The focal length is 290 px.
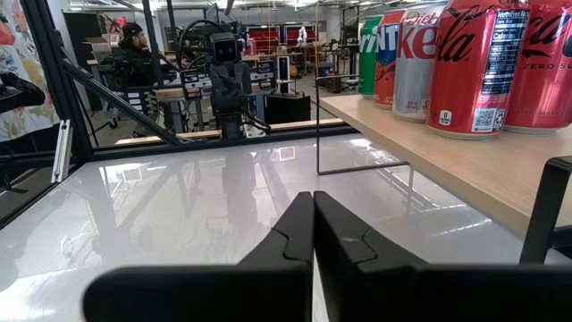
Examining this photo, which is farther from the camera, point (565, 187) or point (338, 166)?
point (338, 166)

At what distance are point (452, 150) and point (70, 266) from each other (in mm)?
439

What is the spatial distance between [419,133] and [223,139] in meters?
0.549

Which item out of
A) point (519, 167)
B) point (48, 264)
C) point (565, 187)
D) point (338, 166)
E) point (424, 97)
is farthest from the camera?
point (338, 166)

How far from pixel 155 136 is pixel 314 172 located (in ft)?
1.565

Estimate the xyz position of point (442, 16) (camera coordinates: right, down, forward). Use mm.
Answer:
(143, -130, 258)

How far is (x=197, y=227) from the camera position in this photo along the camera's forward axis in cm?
41.5

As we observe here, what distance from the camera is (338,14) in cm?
371.8

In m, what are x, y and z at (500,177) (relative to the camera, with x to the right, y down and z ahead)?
(0.141, 0.011, 0.188)

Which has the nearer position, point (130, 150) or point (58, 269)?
point (58, 269)

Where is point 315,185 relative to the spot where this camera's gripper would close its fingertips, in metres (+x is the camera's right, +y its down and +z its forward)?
(0.047, 0.025, 0.412)

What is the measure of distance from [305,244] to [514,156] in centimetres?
23.1

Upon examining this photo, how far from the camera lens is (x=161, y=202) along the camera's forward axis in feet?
1.616

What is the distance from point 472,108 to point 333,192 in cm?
27.5

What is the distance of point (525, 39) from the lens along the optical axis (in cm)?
24.8

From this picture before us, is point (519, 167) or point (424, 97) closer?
point (519, 167)

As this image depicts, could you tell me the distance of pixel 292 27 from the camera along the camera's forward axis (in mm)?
3671

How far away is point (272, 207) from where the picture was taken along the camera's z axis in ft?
1.496

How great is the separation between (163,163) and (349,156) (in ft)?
1.396

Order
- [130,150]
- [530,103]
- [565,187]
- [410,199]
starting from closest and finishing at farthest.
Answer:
[565,187] < [530,103] < [410,199] < [130,150]

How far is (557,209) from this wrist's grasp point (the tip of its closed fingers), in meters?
0.123

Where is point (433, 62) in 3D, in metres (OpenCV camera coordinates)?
(0.151, -0.100, 0.291)

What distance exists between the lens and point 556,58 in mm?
241

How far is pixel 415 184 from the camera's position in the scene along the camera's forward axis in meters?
0.499

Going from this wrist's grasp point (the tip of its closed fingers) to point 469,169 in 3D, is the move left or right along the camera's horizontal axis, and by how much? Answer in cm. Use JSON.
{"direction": "right", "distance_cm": 12.2}

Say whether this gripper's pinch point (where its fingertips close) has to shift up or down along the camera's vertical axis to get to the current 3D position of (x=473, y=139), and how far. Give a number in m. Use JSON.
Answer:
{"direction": "up", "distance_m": 0.038}

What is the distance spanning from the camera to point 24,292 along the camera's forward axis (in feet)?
1.041
